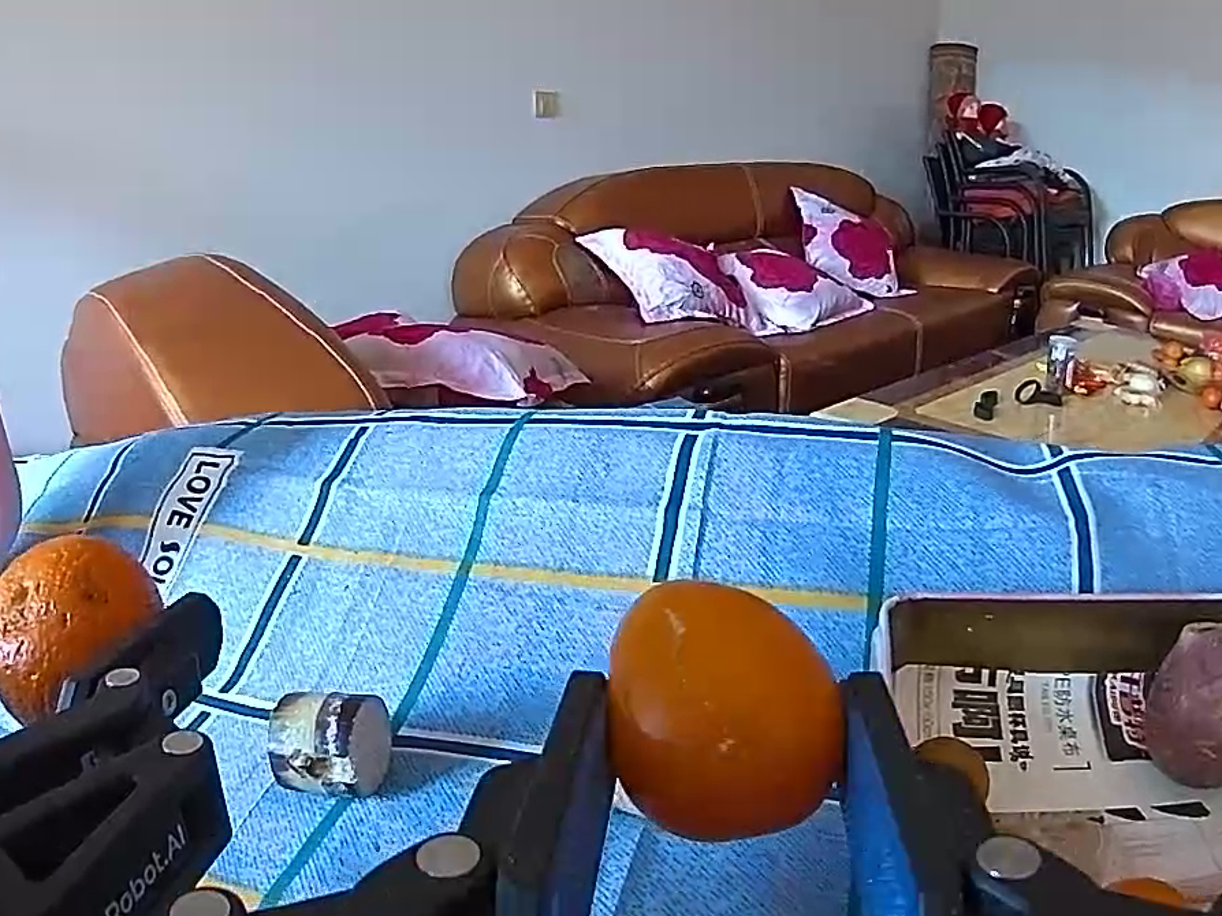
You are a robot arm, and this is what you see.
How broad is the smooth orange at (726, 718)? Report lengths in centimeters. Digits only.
3.1
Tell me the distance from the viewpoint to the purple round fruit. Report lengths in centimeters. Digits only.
20.1
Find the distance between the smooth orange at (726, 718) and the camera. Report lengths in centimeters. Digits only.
10.4
